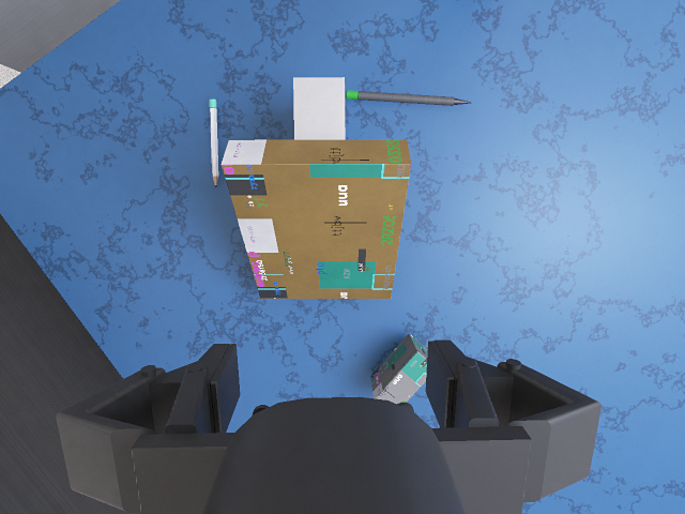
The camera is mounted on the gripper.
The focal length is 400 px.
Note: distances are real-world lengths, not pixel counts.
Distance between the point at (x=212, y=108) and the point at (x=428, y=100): 9.8 inches
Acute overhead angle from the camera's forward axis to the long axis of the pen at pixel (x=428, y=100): 90 degrees
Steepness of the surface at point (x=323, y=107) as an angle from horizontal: 0 degrees
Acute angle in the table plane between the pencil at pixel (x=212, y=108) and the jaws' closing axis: 89 degrees
